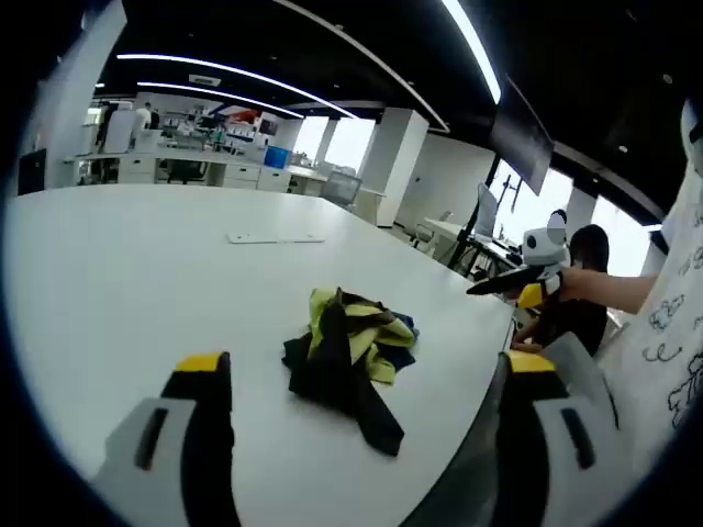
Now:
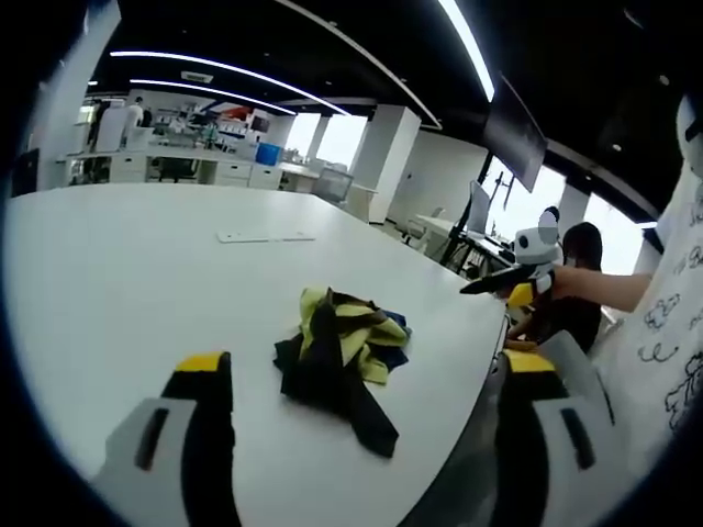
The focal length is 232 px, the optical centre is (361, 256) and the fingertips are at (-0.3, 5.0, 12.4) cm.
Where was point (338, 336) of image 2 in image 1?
[347, 335]
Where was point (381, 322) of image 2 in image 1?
[389, 322]
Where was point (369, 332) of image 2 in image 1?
[377, 332]
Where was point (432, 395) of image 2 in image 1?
[437, 396]
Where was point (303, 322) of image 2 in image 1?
[312, 321]
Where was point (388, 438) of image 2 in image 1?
[393, 437]
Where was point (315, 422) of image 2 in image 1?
[322, 420]
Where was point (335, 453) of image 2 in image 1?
[340, 452]
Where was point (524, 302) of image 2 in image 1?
[532, 304]
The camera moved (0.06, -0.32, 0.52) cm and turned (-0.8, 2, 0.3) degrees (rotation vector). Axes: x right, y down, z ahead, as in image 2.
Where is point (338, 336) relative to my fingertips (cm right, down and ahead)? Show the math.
In image 1: (347, 335)
Lens distortion: small
Corrected for the turn = (347, 335) rotated by (0.8, -2, -0.3) degrees = (339, 332)
Parallax in y = 332 - 336 = -4 px, too small to triangulate
Estimated depth ≈ 24.4 cm
Right of the camera ≈ -2.5 cm
Down from the camera ≈ 8.8 cm
Offset = (right, down, depth) - fingertips = (-2.5, 8.8, 24.4) - (-0.3, 5.0, 12.4) = (-2.2, 3.8, 12.0) cm
Is that point where the fingertips would close? no
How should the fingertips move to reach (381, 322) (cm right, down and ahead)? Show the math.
In image 1: (389, 322)
Lens distortion: small
Corrected for the turn = (389, 322) rotated by (0.8, -2, -0.3) degrees = (381, 318)
Parallax in y = 318 - 322 = -4 px, too small to triangulate
Estimated depth ≈ 30.9 cm
Right of the camera ≈ 2.7 cm
Down from the camera ≈ 9.0 cm
Offset = (right, down, depth) - fingertips = (2.7, 9.0, 30.9) - (-0.3, 5.0, 12.4) = (3.0, 4.0, 18.5) cm
Is that point where the fingertips would close? no
